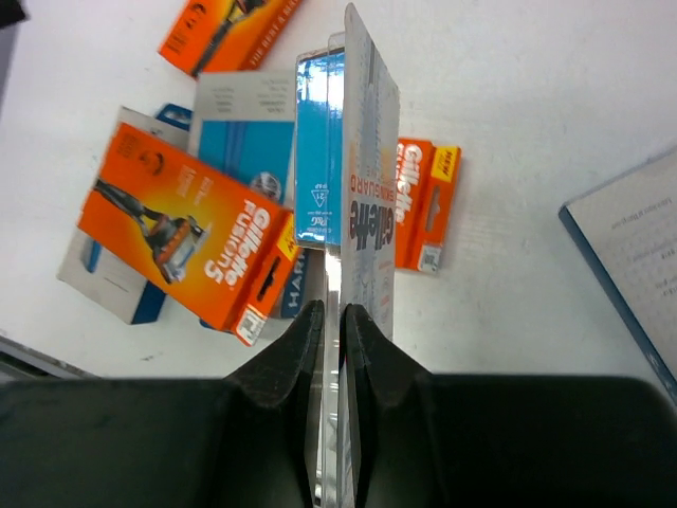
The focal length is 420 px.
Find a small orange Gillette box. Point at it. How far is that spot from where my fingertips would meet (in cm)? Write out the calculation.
Where the fingertips would meet: at (328, 305), depth ≈ 14.9 cm
Small orange Gillette box: at (213, 242), depth ≈ 30.4 cm
Forward = object depth - fingertip depth = 30.4 - 14.9 = 15.5 cm
Right of the fingertips ≈ -8.7 cm
Down from the fingertips ≈ -2.6 cm
Distance = √(forward² + right² + down²) = √(15.5² + (-8.7)² + (-2.6)²) = 18.0 cm
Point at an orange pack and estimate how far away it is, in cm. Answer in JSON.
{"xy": [217, 36], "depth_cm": 39.2}
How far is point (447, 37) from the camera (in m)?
0.339
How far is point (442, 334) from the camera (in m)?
0.321
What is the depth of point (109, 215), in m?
0.341
